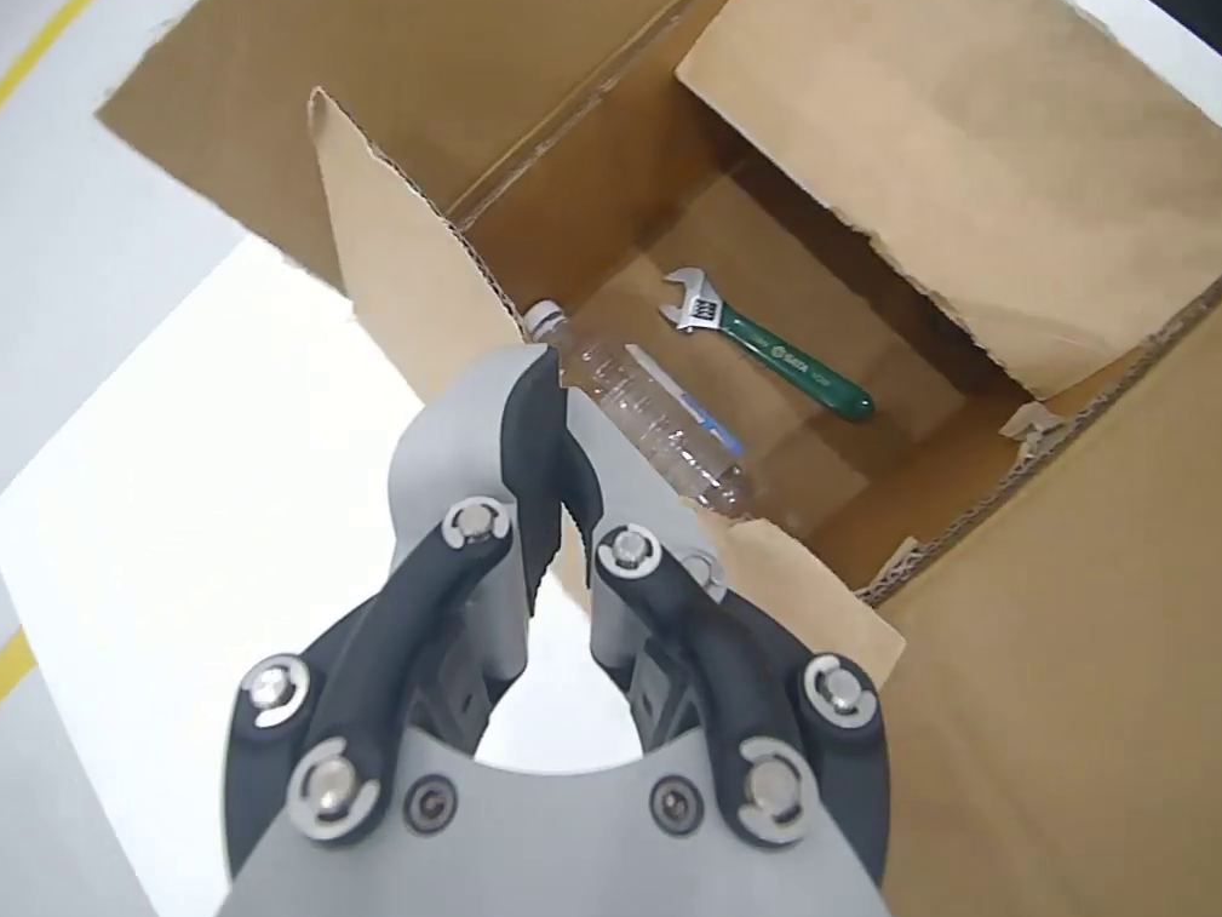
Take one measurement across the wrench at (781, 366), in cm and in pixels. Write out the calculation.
Real size: about 13.6 cm
Edges: (684, 295), (857, 422)
Apparent size = sqrt((857 - 684)^2 + (422 - 295)^2) = 215 px
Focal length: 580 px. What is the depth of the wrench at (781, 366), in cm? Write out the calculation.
Depth = focal length * real size / apparent size = 580 * 13.6 / 215 = 36.7 cm
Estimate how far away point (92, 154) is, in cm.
142.4
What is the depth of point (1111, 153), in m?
0.207
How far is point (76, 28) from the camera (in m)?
1.529
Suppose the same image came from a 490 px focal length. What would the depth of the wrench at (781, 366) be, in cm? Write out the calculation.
Depth = focal length * real size / apparent size = 490 * 13.6 / 215 = 31.0 cm
